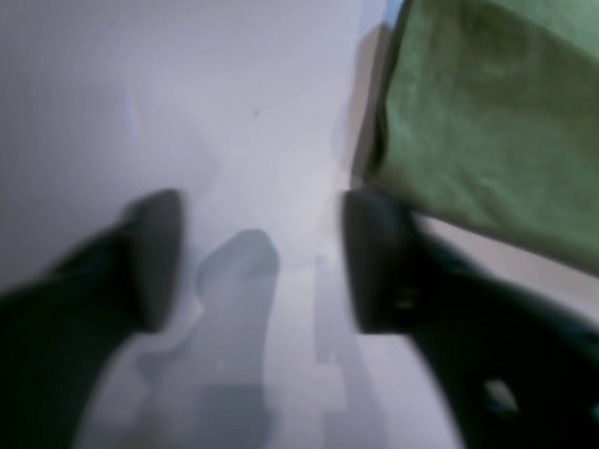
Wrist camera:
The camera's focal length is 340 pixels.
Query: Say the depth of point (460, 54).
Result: Roughly 19.8 cm from the viewpoint.
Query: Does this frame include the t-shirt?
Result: Yes
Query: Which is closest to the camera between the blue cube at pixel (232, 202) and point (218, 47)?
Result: I'd need a view that shows the blue cube, and this one doesn't.
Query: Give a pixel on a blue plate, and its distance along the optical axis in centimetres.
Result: I'd need a view that shows the blue plate, and this one doesn't.
